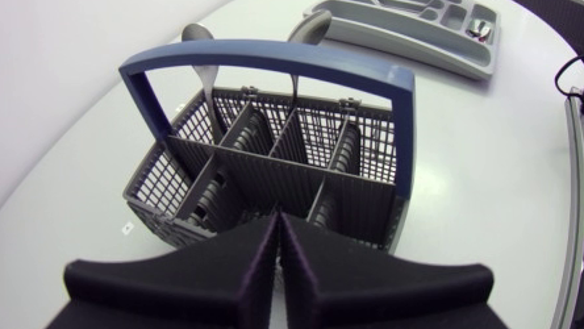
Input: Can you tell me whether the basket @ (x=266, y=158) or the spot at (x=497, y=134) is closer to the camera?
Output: basket @ (x=266, y=158)
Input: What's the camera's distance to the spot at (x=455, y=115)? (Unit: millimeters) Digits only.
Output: 373
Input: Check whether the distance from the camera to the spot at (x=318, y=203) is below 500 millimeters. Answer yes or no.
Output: yes
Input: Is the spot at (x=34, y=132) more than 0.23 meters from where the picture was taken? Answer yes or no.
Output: yes
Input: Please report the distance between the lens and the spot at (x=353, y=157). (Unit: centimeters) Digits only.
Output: 25.6
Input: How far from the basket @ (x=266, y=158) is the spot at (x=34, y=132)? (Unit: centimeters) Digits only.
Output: 60.1
